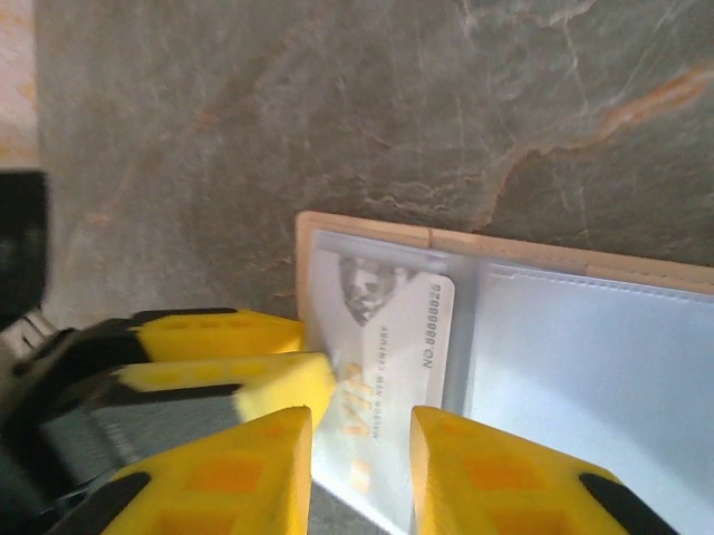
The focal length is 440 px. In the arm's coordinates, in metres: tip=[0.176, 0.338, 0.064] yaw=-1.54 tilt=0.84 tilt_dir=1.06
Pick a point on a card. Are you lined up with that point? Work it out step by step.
Card: at (391, 334)
Spot straight below the gripper: (460, 383)
Gap right in the image ≈ -0.023 m
Gap up in the image ≈ 0.011 m
Image right, in the arm's axes = (cos(yaw), sin(yaw)) = (cos(-1.54), sin(-1.54)) = (0.031, -1.000)
Image up, in the arm's axes = (-sin(yaw), cos(yaw)) = (1.000, 0.031)
Move = gap right × image right + gap up × image up = -0.023 × (0.031, -1.000) + 0.011 × (1.000, 0.031) = (0.010, 0.023) m
New position = tip + move = (0.176, 0.338) + (0.010, 0.023) = (0.186, 0.361) m
Distance to move = √(0.010² + 0.023²) = 0.025 m
Lined up (within 0.02 m)? 0.025 ≥ 0.02, so no
